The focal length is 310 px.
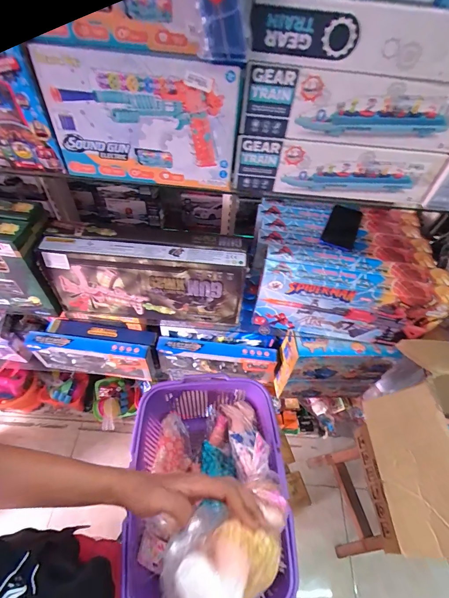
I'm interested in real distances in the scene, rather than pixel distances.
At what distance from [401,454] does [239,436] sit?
0.32 metres

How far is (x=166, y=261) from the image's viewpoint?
64.7cm

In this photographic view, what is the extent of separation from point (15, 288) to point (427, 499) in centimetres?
89.6

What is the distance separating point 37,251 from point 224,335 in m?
0.52

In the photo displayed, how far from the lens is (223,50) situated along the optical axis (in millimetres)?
332

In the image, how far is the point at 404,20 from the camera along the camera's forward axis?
323 mm

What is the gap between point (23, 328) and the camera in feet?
3.14

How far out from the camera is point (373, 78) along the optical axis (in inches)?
14.22

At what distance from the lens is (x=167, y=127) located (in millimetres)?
411

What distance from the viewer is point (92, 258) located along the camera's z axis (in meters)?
0.65

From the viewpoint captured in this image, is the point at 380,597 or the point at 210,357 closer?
the point at 210,357

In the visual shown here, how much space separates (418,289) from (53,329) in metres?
0.96

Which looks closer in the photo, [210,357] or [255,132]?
[255,132]

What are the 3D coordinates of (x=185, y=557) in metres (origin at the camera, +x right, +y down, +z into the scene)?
(-0.037, 0.241, 0.289)

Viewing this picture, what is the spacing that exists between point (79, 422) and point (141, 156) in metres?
1.32

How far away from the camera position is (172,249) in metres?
0.67

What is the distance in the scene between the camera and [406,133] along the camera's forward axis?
403 millimetres

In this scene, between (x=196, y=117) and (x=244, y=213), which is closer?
(x=196, y=117)

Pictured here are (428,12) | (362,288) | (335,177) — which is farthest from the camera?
(362,288)

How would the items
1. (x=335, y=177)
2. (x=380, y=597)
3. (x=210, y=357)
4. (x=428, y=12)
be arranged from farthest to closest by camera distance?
(x=380, y=597)
(x=210, y=357)
(x=335, y=177)
(x=428, y=12)

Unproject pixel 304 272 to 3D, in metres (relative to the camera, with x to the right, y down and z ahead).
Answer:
(0.173, -0.056, 0.668)

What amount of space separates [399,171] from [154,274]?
47.7 centimetres

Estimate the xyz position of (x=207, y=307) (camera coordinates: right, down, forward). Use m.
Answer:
(-0.039, 0.019, 0.741)
